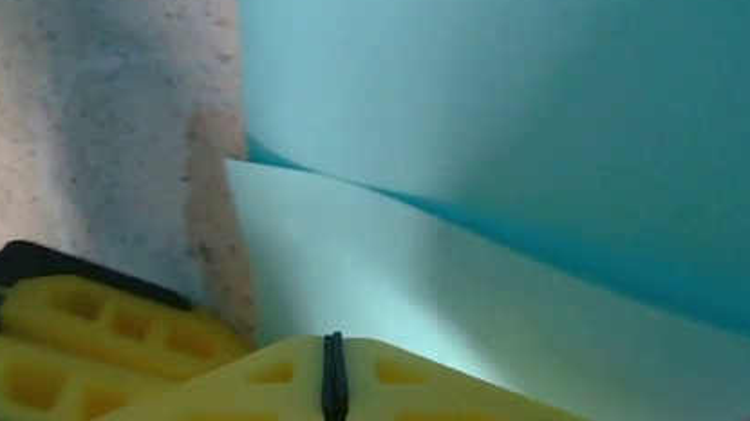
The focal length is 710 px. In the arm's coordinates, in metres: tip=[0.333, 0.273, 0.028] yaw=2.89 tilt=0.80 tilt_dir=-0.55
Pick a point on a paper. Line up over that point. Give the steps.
Paper: pixel (347, 261)
Spot straight below the gripper: (426, 316)
Error right in the picture ≈ -0.015 m
Error up in the picture ≈ 0.003 m
Picture right, in the arm's axes = (cos(yaw), sin(yaw)) = (cos(2.89), sin(2.89)) = (-0.969, 0.249)
Picture up, in the arm's axes = (-sin(yaw), cos(yaw)) = (-0.249, -0.969)
Move = error right × picture right + error up × picture up = -0.015 × (-0.969, 0.249) + 0.003 × (-0.249, -0.969) = (0.014, -0.007) m
New position = tip + move = (0.333, 0.273) + (0.014, -0.007) = (0.347, 0.266) m
Length of the move = √(0.014² + (-0.007)²) = 0.016 m
Lined up to begin with (within 0.02 m)? 0.016 < 0.02, so yes
